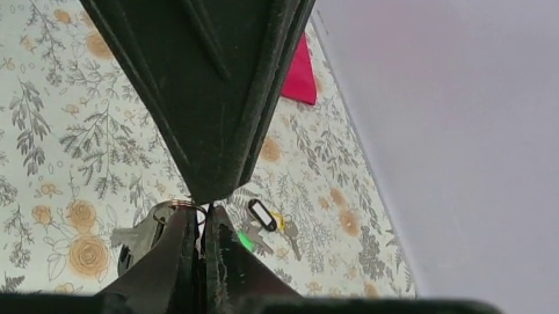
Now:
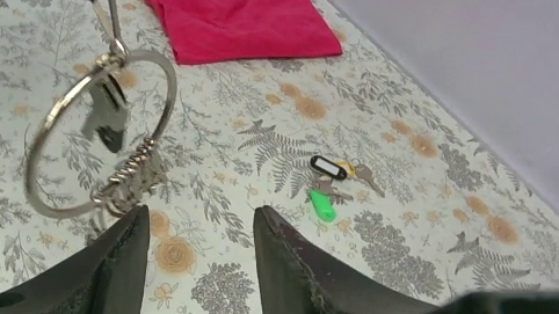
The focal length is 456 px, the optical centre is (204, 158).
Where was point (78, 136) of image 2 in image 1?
[34, 90]
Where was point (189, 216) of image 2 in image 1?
[117, 219]
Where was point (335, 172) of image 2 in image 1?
[267, 221]
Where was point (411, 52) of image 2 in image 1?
[371, 128]
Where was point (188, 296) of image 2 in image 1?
hidden
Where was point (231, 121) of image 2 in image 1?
hidden
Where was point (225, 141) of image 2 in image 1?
hidden
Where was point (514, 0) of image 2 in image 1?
[476, 128]
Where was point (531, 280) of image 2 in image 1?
out of view
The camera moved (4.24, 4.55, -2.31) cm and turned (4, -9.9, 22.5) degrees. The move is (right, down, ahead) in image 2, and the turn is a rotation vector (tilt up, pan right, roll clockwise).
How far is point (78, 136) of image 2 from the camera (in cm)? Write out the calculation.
Match in image 1: (34, 90)
Lens distortion: small
With the camera's turn undone = (34, 90) rotated by (-4, 9.9, -22.5) degrees = (112, 176)
Parallax in y = 176 - 136 = 40 px
Pixels from centre = 176 - 158 = 18 px
Depth = (focal length * move down - pixels from centre * move ahead) / parallax = (456 * 4.55 - 18 * (-2.31)) / 40 = (2074.8 - (-41.58)) / 40 = 2116.38 / 40 = 52.9 cm
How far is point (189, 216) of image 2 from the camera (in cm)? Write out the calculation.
Match in image 1: (117, 219)
Lens distortion: small
With the camera's turn undone = (117, 219) rotated by (-4, 9.9, -22.5) degrees = (230, 264)
Parallax in y = 264 - 216 = 48 px
Pixels from centre = 264 - 158 = 106 px
Depth = (focal length * move down - pixels from centre * move ahead) / parallax = (456 * 4.55 - 106 * (-2.31)) / 48 = (2074.8 - (-244.86)) / 48 = 2319.66 / 48 = 48.3 cm
